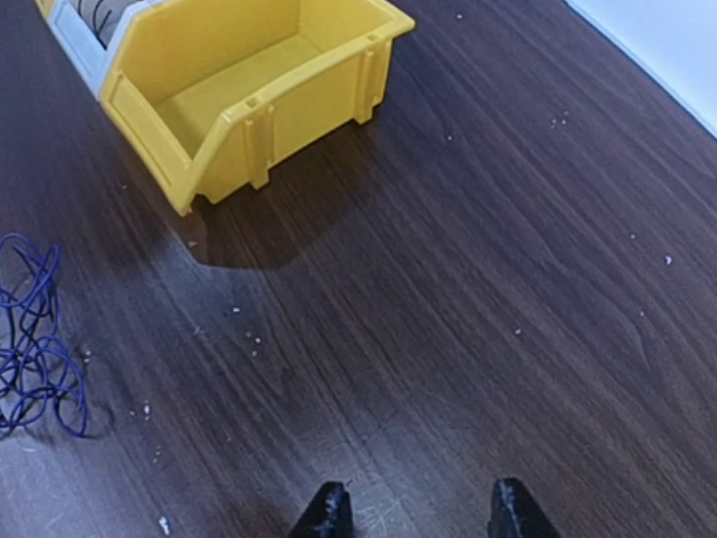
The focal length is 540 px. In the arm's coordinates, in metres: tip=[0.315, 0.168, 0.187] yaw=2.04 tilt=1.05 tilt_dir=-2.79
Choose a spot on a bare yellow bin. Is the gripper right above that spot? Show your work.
Bare yellow bin: at (243, 67)
Going straight down, the gripper lands at: (354, 535)
Error right in the image ≈ -0.101 m
Error up in the image ≈ 0.309 m
Image right, in the arm's axes = (cos(yaw), sin(yaw)) = (cos(2.04), sin(2.04)) = (-0.452, 0.892)
Image up, in the arm's axes = (-sin(yaw), cos(yaw)) = (-0.892, -0.452)
Move = error right × image right + error up × image up = -0.101 × (-0.452, 0.892) + 0.309 × (-0.892, -0.452) = (-0.230, -0.230) m
New position = tip + move = (0.315, 0.168) + (-0.230, -0.230) = (0.085, -0.062) m
Length of the move = √((-0.230)² + (-0.230)²) = 0.325 m
Lined up (within 0.02 m)? 0.325 ≥ 0.02, so no
